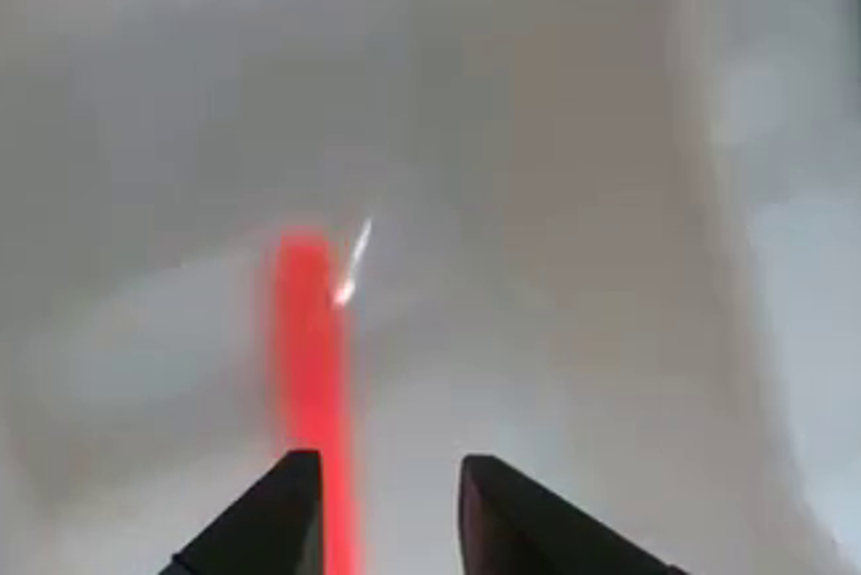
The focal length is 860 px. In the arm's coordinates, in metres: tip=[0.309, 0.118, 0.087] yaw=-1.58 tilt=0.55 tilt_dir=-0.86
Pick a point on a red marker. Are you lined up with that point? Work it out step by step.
Red marker: pixel (311, 409)
Where the gripper would land: (225, 441)
Gap right in the picture ≈ 0.020 m
Gap up in the picture ≈ 0.006 m
Picture right, in the arm's axes = (cos(yaw), sin(yaw)) = (cos(-1.58), sin(-1.58)) = (-0.009, -1.000)
Picture up, in the arm's axes = (-sin(yaw), cos(yaw)) = (1.000, -0.009)
Move = gap right × picture right + gap up × picture up = 0.020 × (-0.009, -1.000) + 0.006 × (1.000, -0.009) = (0.006, -0.020) m
Goal = tip + move = (0.309, 0.118) + (0.006, -0.020) = (0.315, 0.098) m
Length of the move = √(0.006² + (-0.020)²) = 0.021 m
Lined up (within 0.02 m)? 0.021 ≥ 0.02, so no
